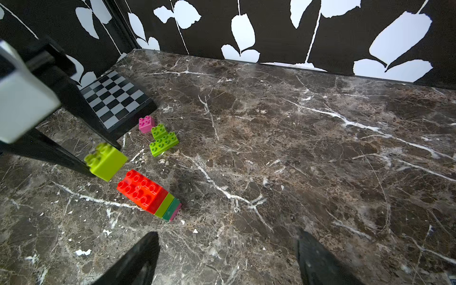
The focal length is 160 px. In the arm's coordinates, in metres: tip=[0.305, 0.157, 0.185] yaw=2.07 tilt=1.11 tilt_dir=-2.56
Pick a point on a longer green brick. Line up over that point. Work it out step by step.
Longer green brick: pixel (164, 144)
Where the gripper would land: (245, 259)
Offset right in the image ~ -0.171 m
Offset up in the image ~ 0.204 m
Image right, in the arm's axes = (cos(yaw), sin(yaw)) = (cos(2.07), sin(2.07)) = (-0.479, 0.878)
Image up, in the arm's axes = (-sin(yaw), cos(yaw)) = (-0.878, -0.479)
Move = offset right * image right + offset up * image up = -0.171 * (-0.479, 0.878) + 0.204 * (-0.878, -0.479) = (-0.097, -0.248) m
New position = tip + move = (0.305, 0.157) + (-0.097, -0.248) = (0.208, -0.091) m
Length of the move = sqrt((-0.097)**2 + (-0.248)**2) = 0.266 m
Lined up before moving (within 0.02 m)? 0.266 >= 0.02, so no
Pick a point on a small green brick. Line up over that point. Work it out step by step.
Small green brick: pixel (159, 131)
Where the gripper would land: (245, 259)
Offset right in the image ~ -0.183 m
Offset up in the image ~ 0.232 m
Image right, in the arm's axes = (cos(yaw), sin(yaw)) = (cos(2.07), sin(2.07)) = (-0.479, 0.878)
Image up, in the arm's axes = (-sin(yaw), cos(yaw)) = (-0.878, -0.479)
Move = offset right * image right + offset up * image up = -0.183 * (-0.479, 0.878) + 0.232 * (-0.878, -0.479) = (-0.116, -0.272) m
New position = tip + move = (0.305, 0.157) + (-0.116, -0.272) = (0.189, -0.115) m
Length of the move = sqrt((-0.116)**2 + (-0.272)**2) = 0.296 m
Lined up before moving (within 0.02 m)? 0.296 >= 0.02, so no
